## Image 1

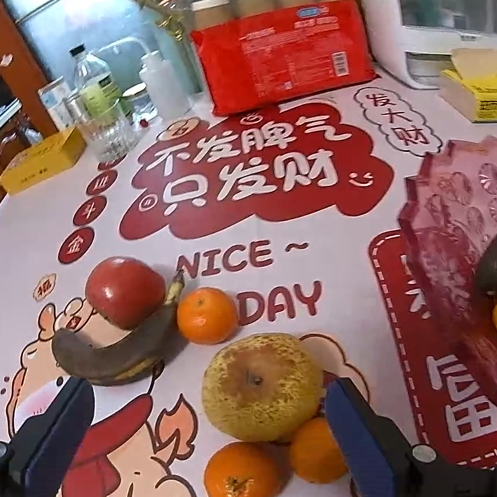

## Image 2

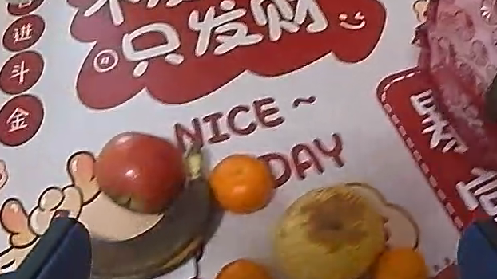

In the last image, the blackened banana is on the left.
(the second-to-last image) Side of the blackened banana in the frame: left.
